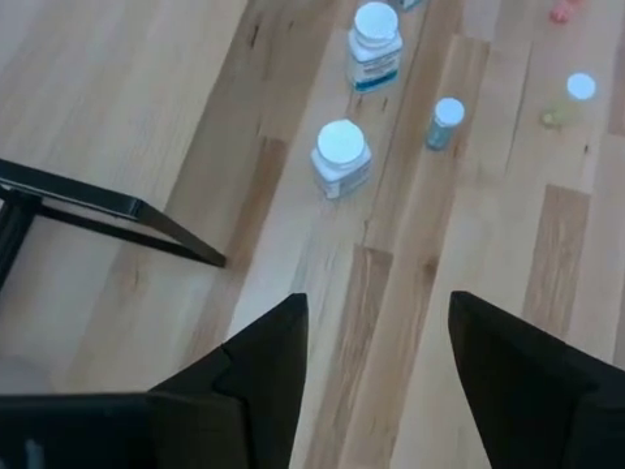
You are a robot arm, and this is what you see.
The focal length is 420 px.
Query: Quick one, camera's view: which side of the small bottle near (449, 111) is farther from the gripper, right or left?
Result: Right.
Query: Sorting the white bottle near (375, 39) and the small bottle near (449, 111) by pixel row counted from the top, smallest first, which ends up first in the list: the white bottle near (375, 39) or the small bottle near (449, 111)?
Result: The white bottle.
